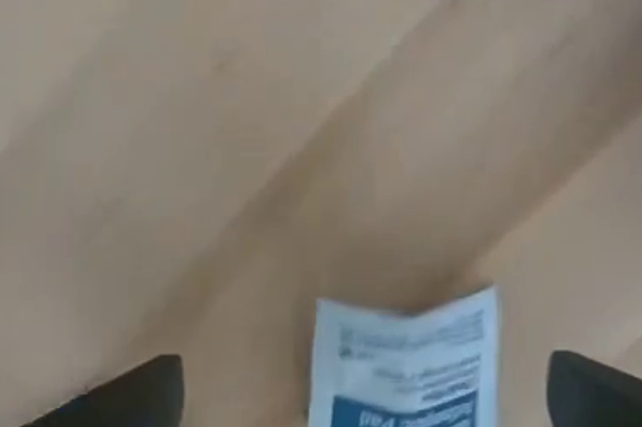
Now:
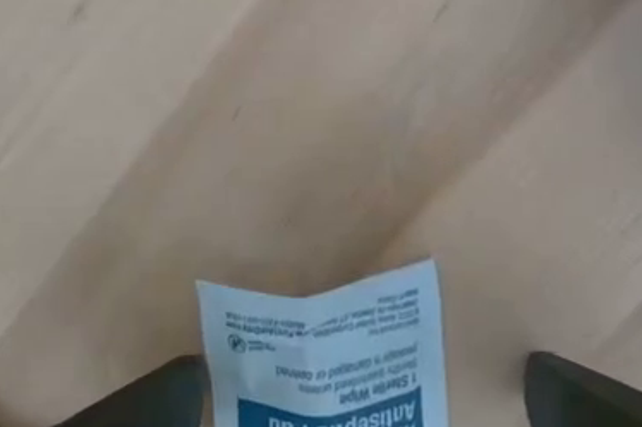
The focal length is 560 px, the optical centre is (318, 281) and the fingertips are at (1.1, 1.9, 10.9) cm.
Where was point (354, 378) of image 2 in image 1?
[434, 381]
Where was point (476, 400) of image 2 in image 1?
[518, 400]
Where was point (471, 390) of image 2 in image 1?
[515, 392]
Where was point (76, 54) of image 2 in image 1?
[217, 101]
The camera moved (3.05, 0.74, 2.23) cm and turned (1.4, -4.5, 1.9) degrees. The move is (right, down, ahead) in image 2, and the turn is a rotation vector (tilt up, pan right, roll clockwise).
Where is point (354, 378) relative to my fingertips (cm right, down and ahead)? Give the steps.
In image 1: (434, 381)
Lens distortion: small
Without the rotation = (434, 381) rotated by (-1.4, 4.5, -1.9) degrees = (485, 393)
Disparity in x = 485 - 354 = 131 px
Pixels from centre = 485 - 318 = 167 px
Depth = (focal length * move right - pixels from centre * move ahead) / disparity = (560 * 3.05 - 167 * 2.23) / 131 = (1708 - 372.41) / 131 = 1335.59 / 131 = 10.2 cm
Right of the camera = (x - centre x) * depth / focal length = (354 - 318) * 10.2 / 560 = 0.7 cm
Down from the camera = (y - centre y) * depth / focal length = (378 - 281) * 10.2 / 560 = 1.8 cm
From the fingertips = (right, down, depth) - fingertips = (0.7, 1.8, 10.2) - (1.1, 1.9, 10.9) = (-0.4, -0.1, -0.7) cm
Would the fingertips close on that exact spot? yes
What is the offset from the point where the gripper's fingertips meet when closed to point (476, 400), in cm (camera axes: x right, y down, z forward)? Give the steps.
In image 1: (518, 400)
Lens distortion: small
Without the rotation = (518, 400) rotated by (-1.4, 4.5, -1.9) degrees = (575, 411)
Disparity in x = 575 - 476 = 99 px
Pixels from centre = 575 - 318 = 257 px
Depth = (focal length * move right - pixels from centre * move ahead) / disparity = (560 * 3.05 - 257 * 2.23) / 99 = (1708 - 573.11) / 99 = 1134.89 / 99 = 11.5 cm
Right of the camera = (x - centre x) * depth / focal length = (476 - 318) * 11.5 / 560 = 3.2 cm
Down from the camera = (y - centre y) * depth / focal length = (400 - 281) * 11.5 / 560 = 2.4 cm
From the fingertips = (right, down, depth) - fingertips = (3.2, 2.4, 11.5) - (1.1, 1.9, 10.9) = (2.1, 0.5, 0.6) cm
Would the fingertips close on that exact spot? maybe
